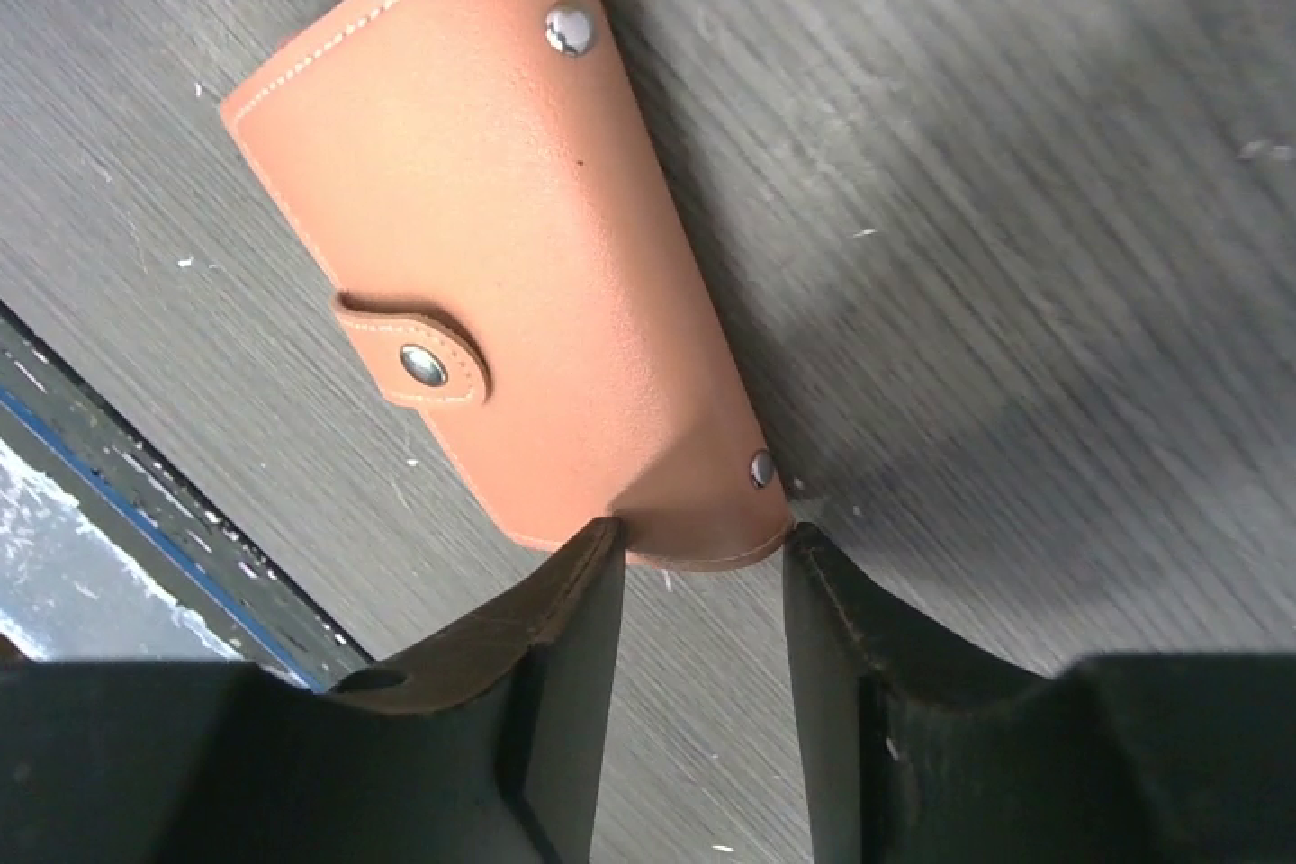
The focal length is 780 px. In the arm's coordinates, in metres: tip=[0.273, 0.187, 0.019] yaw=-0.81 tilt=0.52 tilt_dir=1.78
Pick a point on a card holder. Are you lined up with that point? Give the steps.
Card holder: pixel (434, 125)
Where the gripper would land: (698, 535)
Error right in the picture: about -0.034 m
Error up in the picture: about 0.074 m
Picture right, in the arm's axes = (cos(yaw), sin(yaw)) = (cos(-0.81), sin(-0.81)) = (0.689, -0.724)
Picture up, in the arm's axes = (-sin(yaw), cos(yaw)) = (0.724, 0.689)
Move = error right * picture right + error up * picture up = -0.034 * (0.689, -0.724) + 0.074 * (0.724, 0.689) = (0.030, 0.076) m
Goal = tip + move = (0.273, 0.187) + (0.030, 0.076) = (0.303, 0.263) m
Length of the move = sqrt(0.030^2 + 0.076^2) = 0.082 m
Lined up (within 0.02 m)? 0.082 >= 0.02, so no
